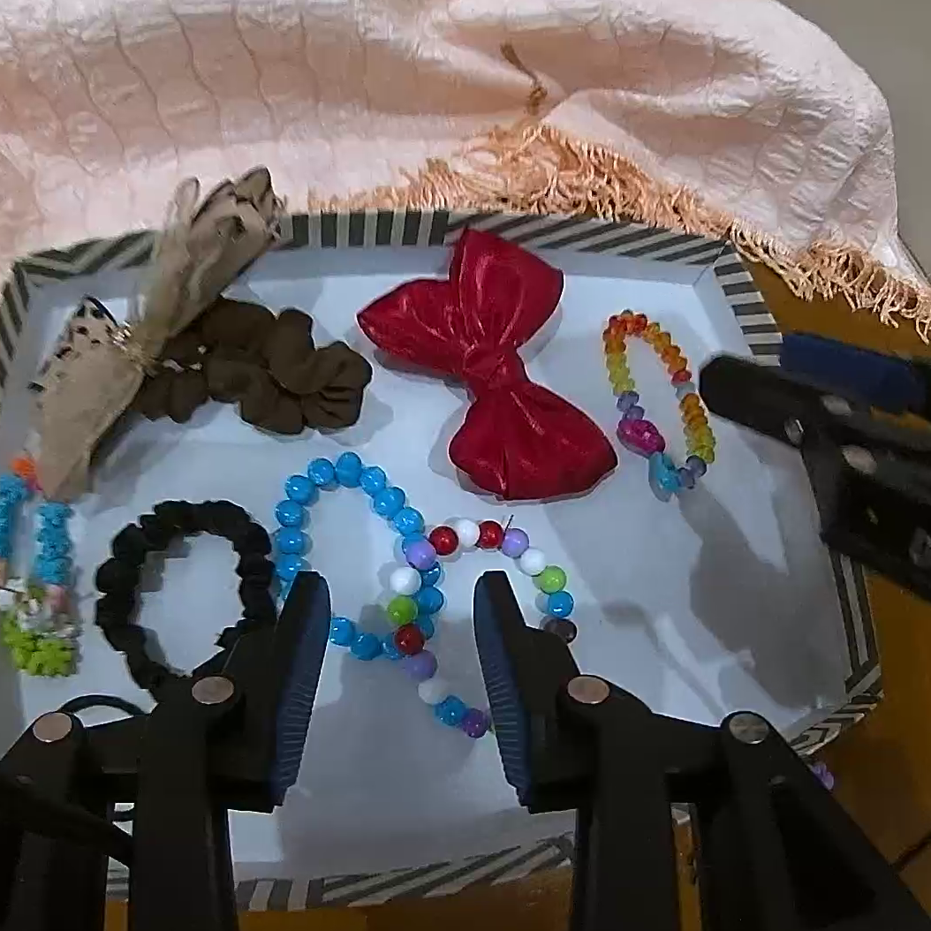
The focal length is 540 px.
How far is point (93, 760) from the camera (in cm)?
6.3
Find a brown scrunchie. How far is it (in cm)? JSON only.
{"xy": [249, 355], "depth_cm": 17.1}
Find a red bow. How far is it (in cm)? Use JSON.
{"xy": [524, 442], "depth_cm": 18.3}
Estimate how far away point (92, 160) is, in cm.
22.8
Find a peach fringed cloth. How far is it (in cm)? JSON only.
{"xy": [499, 28], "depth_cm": 23.0}
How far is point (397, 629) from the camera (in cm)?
15.8
